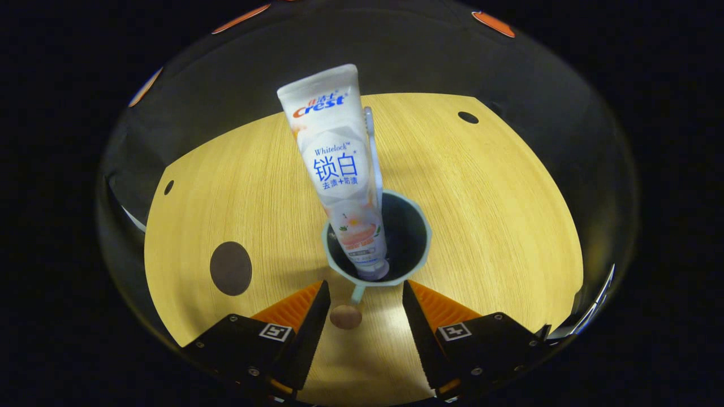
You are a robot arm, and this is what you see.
The wooden desktop at [498, 215] and the dark round coaster at [231, 268] sit about 0.398 m from each other.
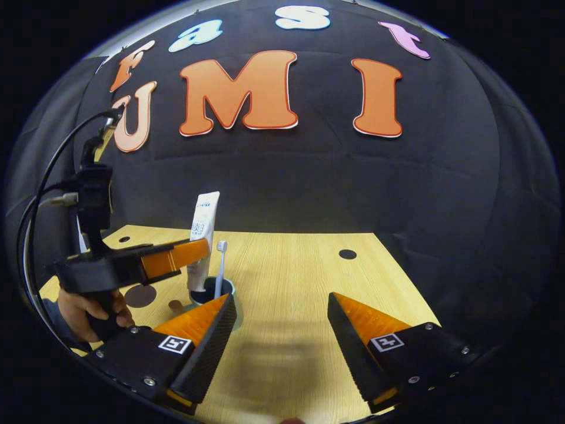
The toothbrush at [219, 282] and the spot at pixel [406, 299] sit about 0.371 m from each other.
